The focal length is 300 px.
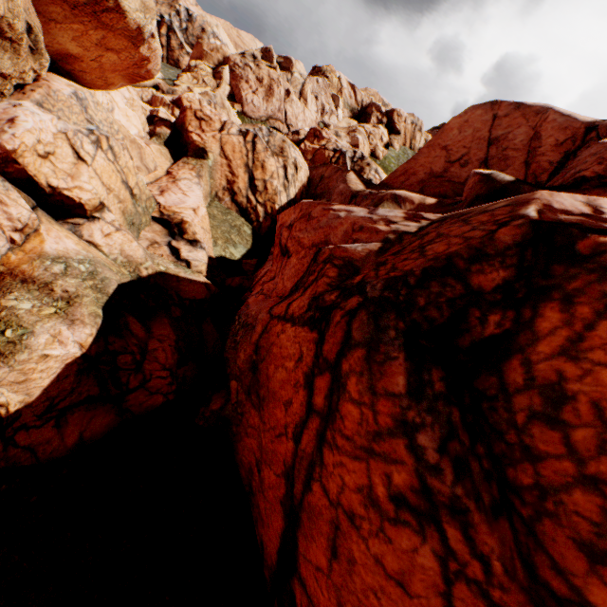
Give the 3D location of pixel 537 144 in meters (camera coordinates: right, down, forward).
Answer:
(17.26, -11.73, 22.41)

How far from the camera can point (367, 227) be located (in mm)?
9297

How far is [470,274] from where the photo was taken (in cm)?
596

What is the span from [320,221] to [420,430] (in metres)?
7.65

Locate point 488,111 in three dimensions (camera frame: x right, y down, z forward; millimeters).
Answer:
(16600, -17195, 27172)

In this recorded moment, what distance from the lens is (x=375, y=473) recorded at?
5395 millimetres

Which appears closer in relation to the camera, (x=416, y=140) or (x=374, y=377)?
(x=374, y=377)

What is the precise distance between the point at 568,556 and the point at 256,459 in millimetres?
7712

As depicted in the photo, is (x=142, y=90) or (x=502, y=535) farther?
(x=142, y=90)

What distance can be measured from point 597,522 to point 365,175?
33.9 m

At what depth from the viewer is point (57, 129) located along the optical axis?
11719 mm

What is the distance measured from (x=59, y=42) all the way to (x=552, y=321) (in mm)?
20566

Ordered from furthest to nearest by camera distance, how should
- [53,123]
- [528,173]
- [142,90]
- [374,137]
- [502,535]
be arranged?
[374,137] → [142,90] → [528,173] → [53,123] → [502,535]

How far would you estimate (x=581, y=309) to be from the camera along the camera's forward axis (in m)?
4.78

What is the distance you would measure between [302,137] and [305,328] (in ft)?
117

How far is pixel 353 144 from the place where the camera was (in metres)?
46.4

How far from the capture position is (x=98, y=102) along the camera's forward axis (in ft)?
46.3

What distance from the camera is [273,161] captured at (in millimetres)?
26062

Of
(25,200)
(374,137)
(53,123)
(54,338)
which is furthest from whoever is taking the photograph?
(374,137)

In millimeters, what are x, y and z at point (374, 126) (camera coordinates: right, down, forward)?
(12812, -32073, 55031)

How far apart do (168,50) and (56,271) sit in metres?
91.9

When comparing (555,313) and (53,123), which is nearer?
(555,313)

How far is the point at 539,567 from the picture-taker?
3957 mm
